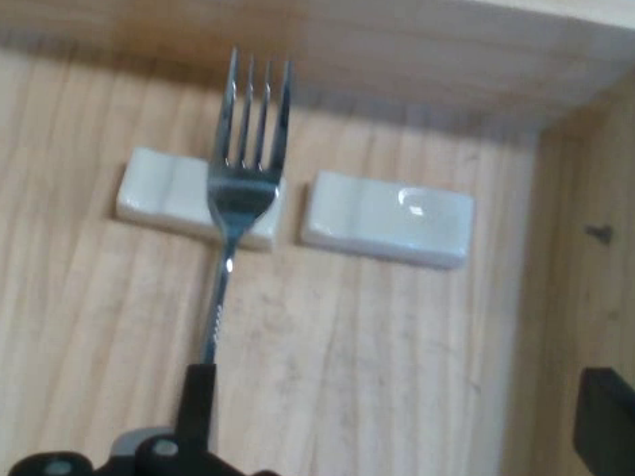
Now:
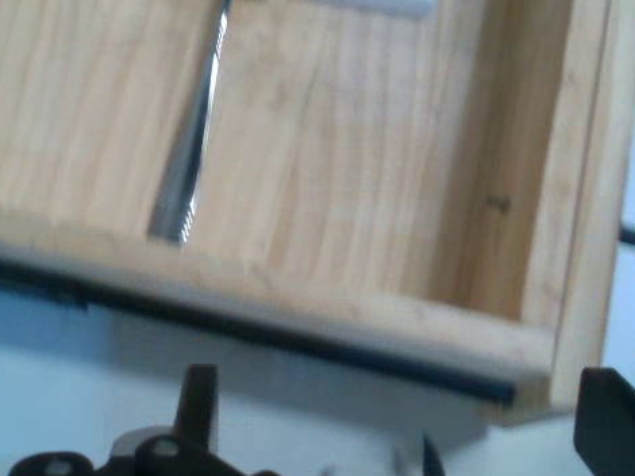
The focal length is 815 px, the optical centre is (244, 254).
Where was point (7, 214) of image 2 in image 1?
out of view
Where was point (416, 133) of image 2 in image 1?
[455, 416]
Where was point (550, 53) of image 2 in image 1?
[626, 369]
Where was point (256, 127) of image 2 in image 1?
[264, 415]
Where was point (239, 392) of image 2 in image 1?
out of view
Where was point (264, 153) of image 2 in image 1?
[275, 449]
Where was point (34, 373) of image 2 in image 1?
out of view
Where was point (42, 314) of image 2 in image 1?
out of view
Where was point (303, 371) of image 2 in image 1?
out of view
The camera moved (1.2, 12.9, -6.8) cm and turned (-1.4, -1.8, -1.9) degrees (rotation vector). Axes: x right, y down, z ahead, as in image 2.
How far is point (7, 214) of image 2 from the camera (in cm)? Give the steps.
In image 1: out of view, so can't triangulate
Depth by eye ≈ 31.6 cm
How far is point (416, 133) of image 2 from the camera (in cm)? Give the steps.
In image 1: (455, 416)
Lens distortion: small
Without the rotation = (455, 416) rotated by (1.4, 1.8, 1.9) degrees = (476, 404)
Shift in y = 404 − 133 = 271 px
Pixels from centre = 404 − 254 = 150 px
Depth = (focal length × move down − pixels from centre × move ahead) / shift = (815 × 12.9 − 150 × (-6.8)) / 271 = (10513.5 − (-1020)) / 271 = 11533.5 / 271 = 42.6 cm
